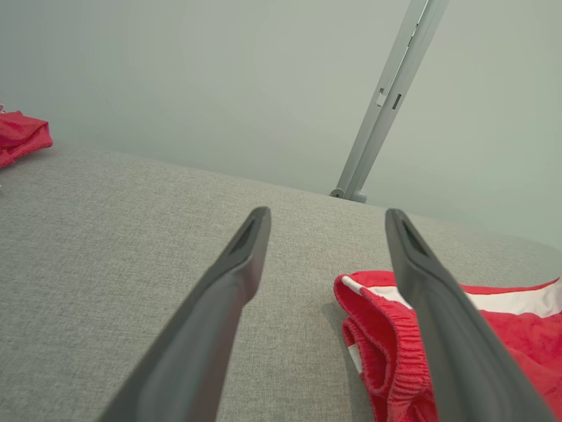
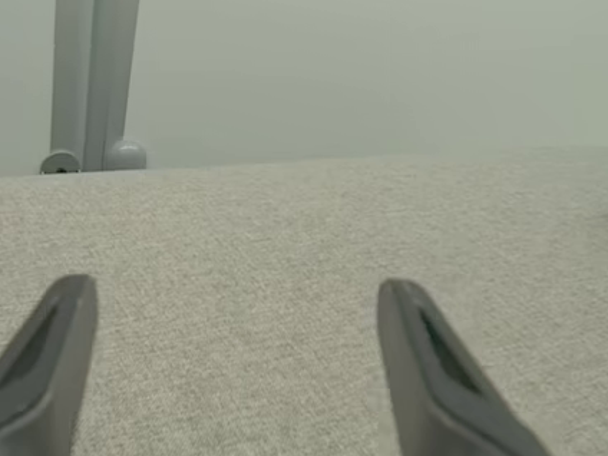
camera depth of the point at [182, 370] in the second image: 21 centimeters.
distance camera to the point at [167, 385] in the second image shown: 20 centimeters.
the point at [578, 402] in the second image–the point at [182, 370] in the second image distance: 14 centimeters.
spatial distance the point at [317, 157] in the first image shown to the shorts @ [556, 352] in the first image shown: 55 centimeters.
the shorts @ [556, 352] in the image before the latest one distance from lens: 23 centimeters.
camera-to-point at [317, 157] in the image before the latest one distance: 69 centimeters.
